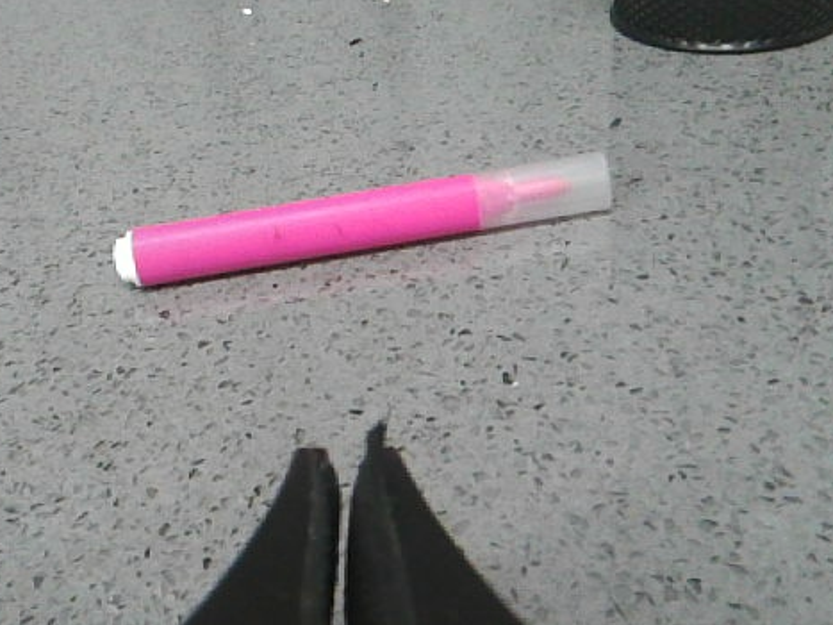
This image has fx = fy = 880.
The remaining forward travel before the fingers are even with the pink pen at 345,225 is 12.0 cm.
